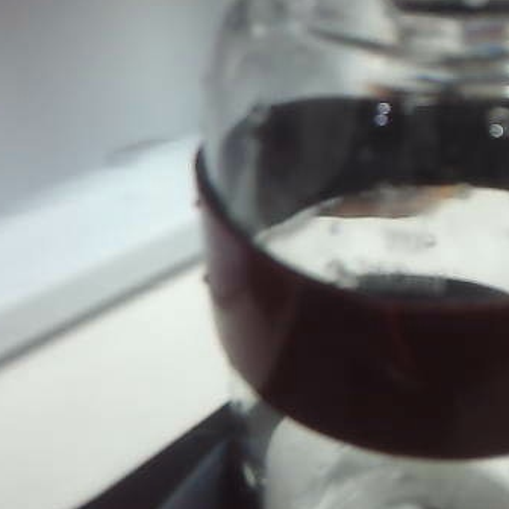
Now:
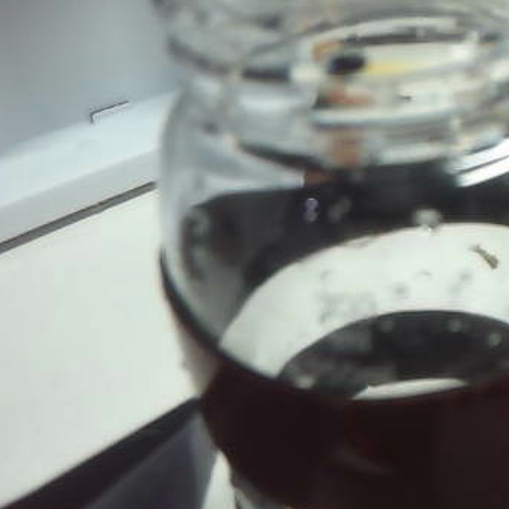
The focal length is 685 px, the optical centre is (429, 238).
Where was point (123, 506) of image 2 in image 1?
on the gripper
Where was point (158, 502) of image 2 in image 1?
on the gripper
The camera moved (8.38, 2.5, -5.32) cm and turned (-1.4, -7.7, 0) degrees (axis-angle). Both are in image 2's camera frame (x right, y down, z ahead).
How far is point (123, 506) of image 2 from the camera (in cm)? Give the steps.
Match in image 1: it moves with the camera, so can't triangulate
Depth ≈ 7.4 cm
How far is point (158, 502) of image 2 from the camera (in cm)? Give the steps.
Match in image 1: it moves with the camera, so can't triangulate
Depth ≈ 7.9 cm
